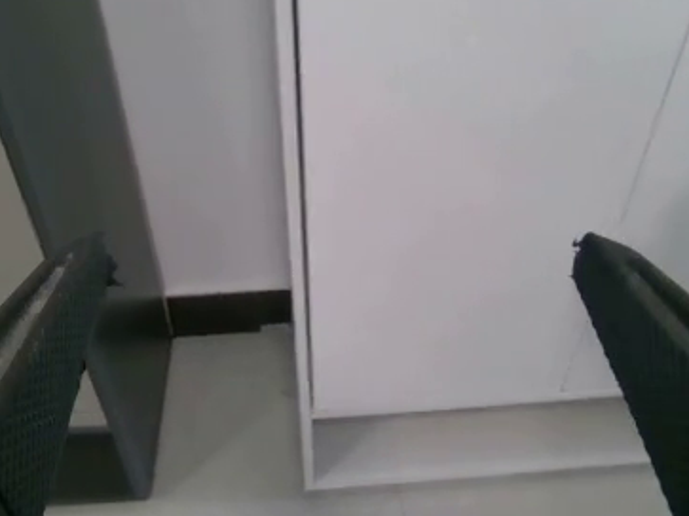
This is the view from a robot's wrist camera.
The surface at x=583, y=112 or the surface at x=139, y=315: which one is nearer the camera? The surface at x=583, y=112
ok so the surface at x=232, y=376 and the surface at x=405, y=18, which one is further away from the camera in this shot The surface at x=232, y=376
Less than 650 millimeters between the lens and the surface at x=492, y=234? Yes
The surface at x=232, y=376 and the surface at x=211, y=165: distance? 286 millimeters
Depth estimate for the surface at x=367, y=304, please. 529 millimeters
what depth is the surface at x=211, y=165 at 754 millimeters
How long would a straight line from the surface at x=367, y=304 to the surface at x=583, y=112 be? 219 millimeters
